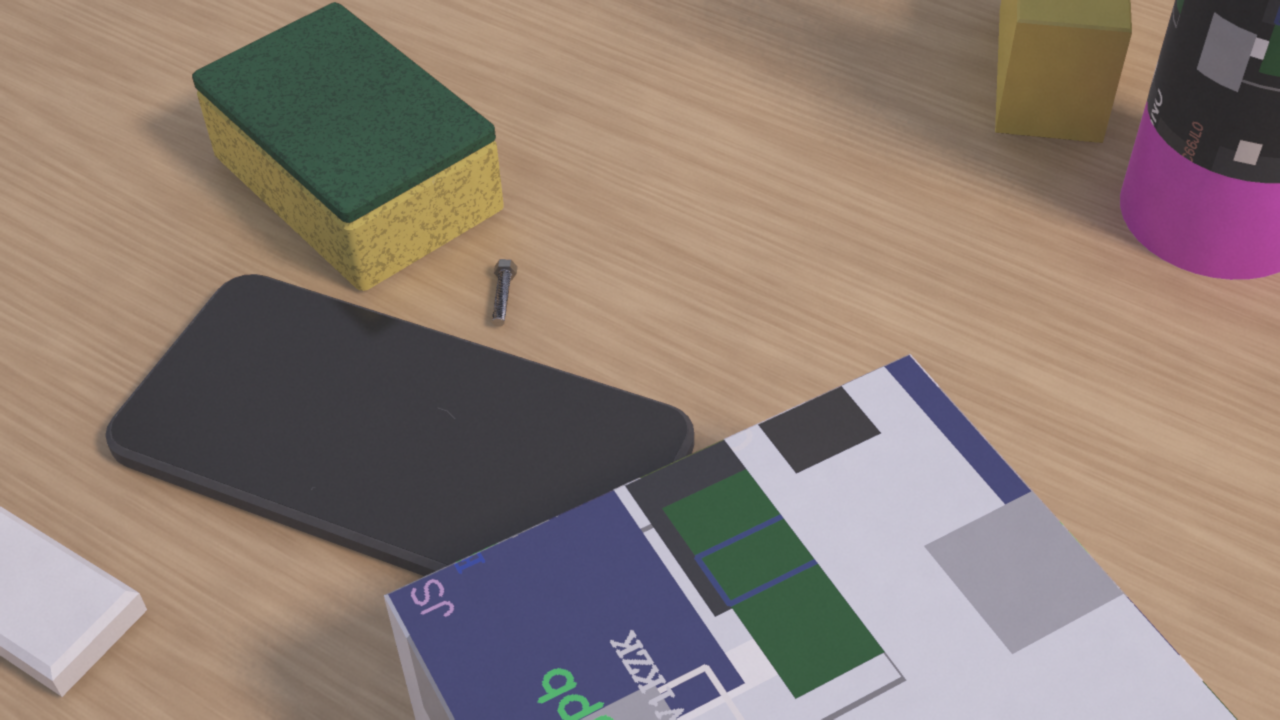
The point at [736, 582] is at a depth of 0.348 m.
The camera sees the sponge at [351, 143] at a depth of 0.482 m.
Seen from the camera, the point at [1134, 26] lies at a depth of 0.570 m.
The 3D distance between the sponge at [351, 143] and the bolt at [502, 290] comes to 0.064 m.
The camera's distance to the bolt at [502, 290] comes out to 0.484 m.
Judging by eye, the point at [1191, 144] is 0.461 m from the camera.
